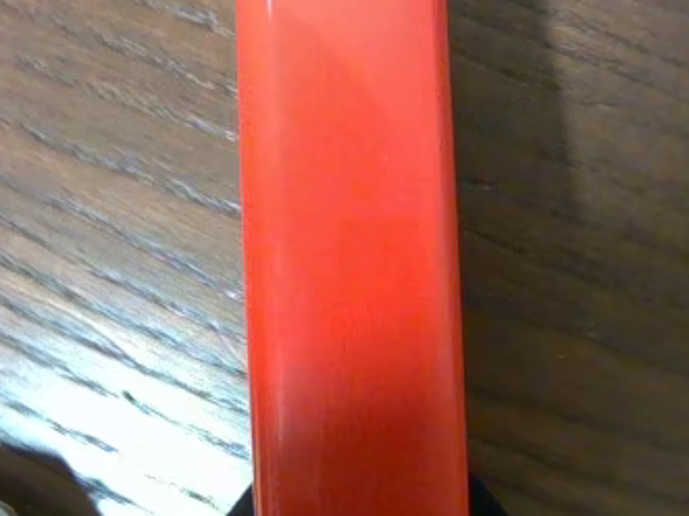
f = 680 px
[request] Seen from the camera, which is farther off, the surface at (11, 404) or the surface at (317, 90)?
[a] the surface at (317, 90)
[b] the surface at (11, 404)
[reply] [b]
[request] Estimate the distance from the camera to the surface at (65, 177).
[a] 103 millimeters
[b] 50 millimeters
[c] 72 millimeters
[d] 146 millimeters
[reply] [a]
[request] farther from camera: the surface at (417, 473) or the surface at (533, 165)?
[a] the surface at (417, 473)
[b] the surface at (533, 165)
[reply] [b]
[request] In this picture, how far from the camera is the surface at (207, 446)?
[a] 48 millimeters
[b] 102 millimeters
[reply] [b]
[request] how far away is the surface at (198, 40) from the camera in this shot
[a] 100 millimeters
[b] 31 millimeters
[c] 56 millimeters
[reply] [a]
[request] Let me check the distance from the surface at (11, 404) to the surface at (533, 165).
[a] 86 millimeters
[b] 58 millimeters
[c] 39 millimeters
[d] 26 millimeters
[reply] [a]
